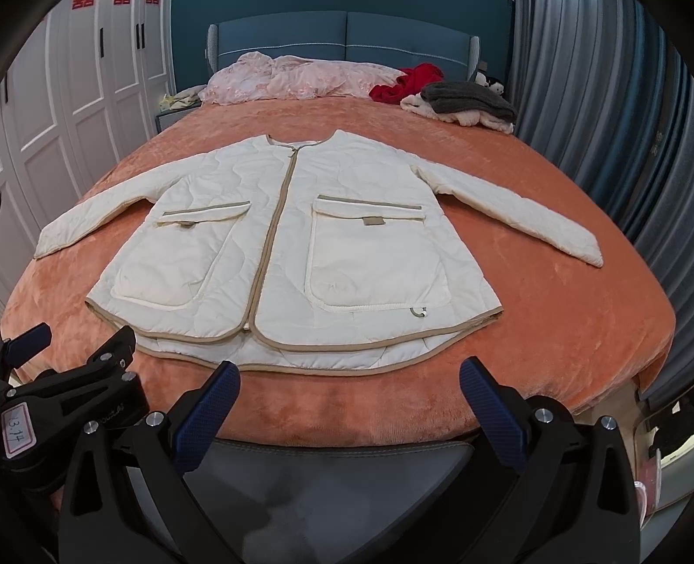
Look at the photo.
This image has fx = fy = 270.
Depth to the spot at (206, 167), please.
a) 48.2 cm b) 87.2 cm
a
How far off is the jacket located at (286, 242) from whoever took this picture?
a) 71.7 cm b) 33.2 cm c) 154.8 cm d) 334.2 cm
b
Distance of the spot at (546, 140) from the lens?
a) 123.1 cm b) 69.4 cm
a
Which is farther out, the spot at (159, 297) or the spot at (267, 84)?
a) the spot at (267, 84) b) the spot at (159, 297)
a
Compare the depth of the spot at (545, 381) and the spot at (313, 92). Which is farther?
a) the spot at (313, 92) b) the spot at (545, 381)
a
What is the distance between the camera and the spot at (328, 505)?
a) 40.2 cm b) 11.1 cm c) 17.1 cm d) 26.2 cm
c
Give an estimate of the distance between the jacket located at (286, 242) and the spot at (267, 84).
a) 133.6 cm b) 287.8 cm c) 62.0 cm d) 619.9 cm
a
